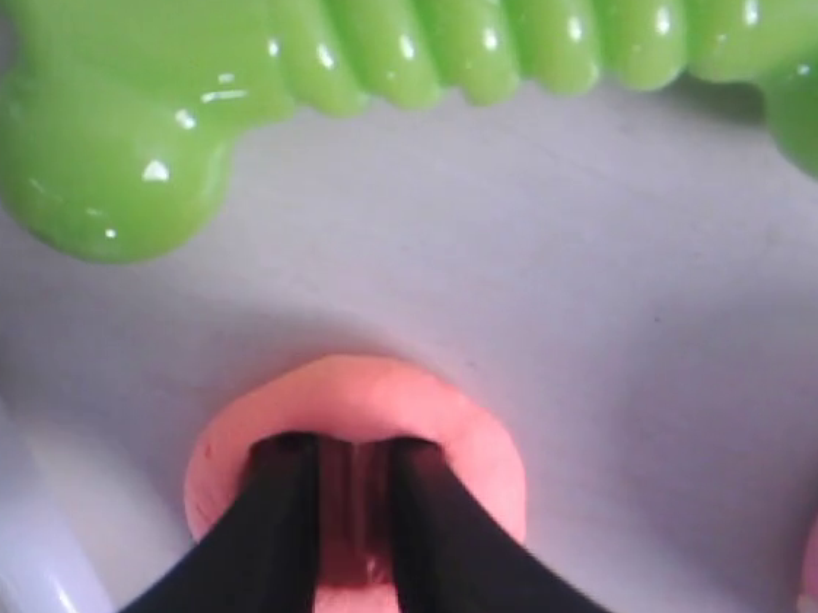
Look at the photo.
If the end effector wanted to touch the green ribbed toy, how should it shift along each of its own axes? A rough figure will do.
Left 1 in, then up 3 in, then back 0 in
